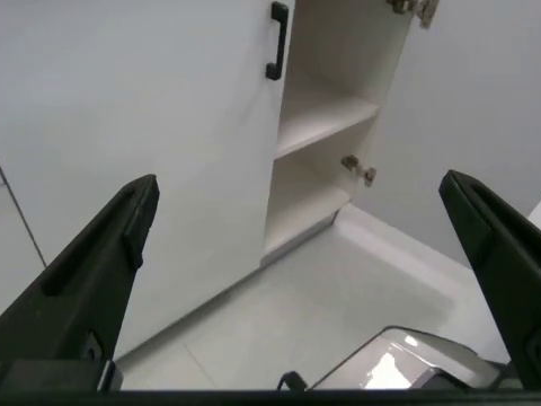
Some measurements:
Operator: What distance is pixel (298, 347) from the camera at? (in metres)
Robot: About 0.840 m.
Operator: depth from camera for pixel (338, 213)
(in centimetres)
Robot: Looks like 118.7 cm.
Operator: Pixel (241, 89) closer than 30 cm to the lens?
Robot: no
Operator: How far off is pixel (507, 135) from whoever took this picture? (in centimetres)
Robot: I'd say 74.2 cm.
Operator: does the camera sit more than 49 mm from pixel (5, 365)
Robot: yes
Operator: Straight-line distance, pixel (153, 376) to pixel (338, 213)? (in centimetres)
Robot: ~70.7 cm
